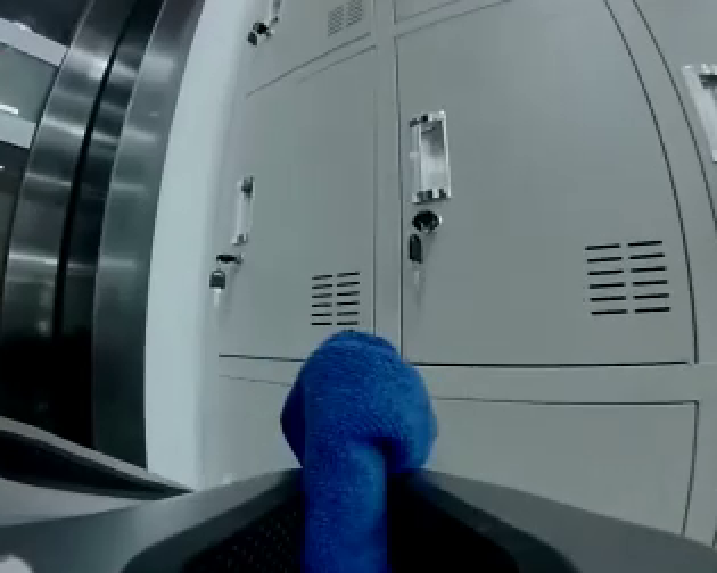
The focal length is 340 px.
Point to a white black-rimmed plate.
Not in view.
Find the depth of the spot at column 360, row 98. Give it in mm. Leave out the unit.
423
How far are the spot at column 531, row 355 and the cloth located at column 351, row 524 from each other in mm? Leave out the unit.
250
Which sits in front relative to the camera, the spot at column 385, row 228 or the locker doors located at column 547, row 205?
locker doors located at column 547, row 205
